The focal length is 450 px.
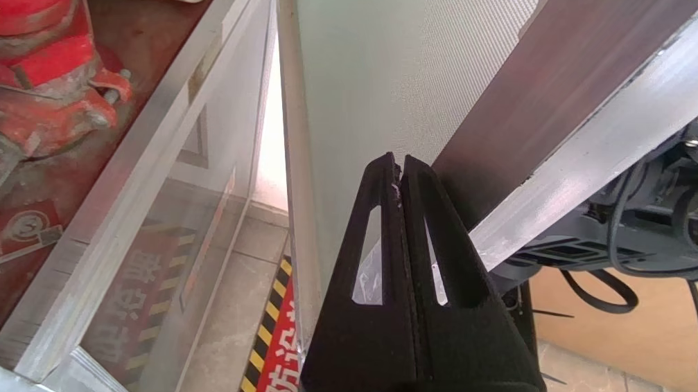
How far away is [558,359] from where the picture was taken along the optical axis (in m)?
1.48

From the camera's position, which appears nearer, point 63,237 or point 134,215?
point 63,237

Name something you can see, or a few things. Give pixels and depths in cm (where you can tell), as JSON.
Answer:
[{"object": "dark tinted glass door", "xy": [614, 101]}, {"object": "red valve", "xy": [17, 38], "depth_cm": 29.1}]

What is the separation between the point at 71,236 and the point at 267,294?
1128mm

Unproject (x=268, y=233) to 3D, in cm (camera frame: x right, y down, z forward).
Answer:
(-27.2, 12.7, 153.8)

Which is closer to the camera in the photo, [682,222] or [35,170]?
[682,222]

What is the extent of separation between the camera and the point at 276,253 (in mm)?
1512

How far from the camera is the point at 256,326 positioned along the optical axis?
1.36m

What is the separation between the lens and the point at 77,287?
1.104 ft

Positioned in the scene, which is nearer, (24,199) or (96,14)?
(24,199)

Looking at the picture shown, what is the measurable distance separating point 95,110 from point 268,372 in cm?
109.9

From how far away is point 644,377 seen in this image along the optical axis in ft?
4.99

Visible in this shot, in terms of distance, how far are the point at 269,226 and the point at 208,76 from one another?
1.08 m

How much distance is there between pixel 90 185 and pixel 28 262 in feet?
0.24

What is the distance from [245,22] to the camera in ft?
1.96

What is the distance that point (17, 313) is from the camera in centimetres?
30.2

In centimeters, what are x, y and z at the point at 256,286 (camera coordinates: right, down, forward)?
(-29.1, 28.3, 142.7)

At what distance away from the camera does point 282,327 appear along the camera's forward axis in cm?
138.0
